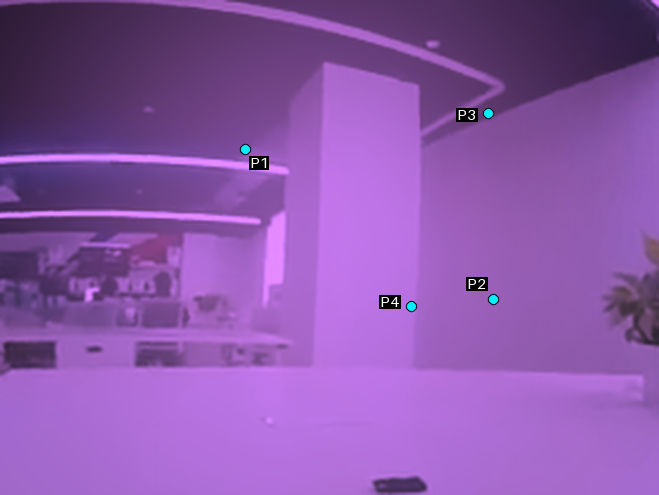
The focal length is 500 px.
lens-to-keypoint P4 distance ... 3.3 m
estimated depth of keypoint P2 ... 3.4 m
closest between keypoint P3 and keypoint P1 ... Keypoint P3
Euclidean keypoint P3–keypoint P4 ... 1.7 m
